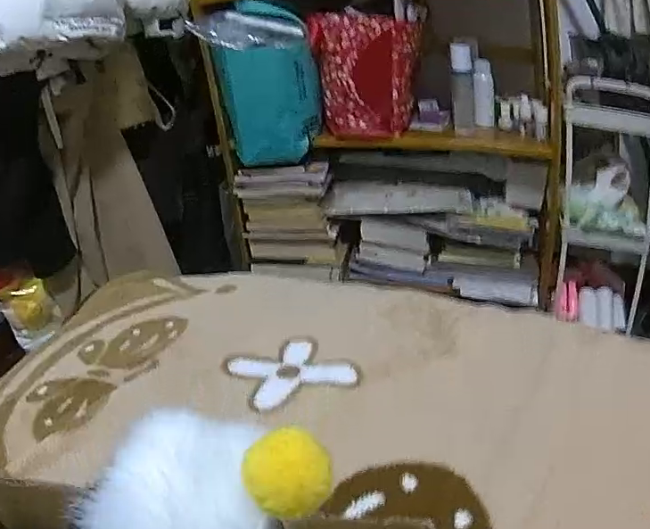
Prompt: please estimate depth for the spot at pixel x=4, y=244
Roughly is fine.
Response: 99 cm.

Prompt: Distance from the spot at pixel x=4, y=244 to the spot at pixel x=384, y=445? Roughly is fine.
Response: 95 cm.

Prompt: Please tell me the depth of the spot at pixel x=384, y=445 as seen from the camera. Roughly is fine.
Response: 37 cm.

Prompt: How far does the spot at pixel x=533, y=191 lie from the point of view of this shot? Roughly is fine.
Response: 111 cm.

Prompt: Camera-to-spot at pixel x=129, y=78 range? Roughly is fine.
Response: 106 cm.

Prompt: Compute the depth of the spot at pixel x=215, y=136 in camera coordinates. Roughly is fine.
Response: 120 cm.

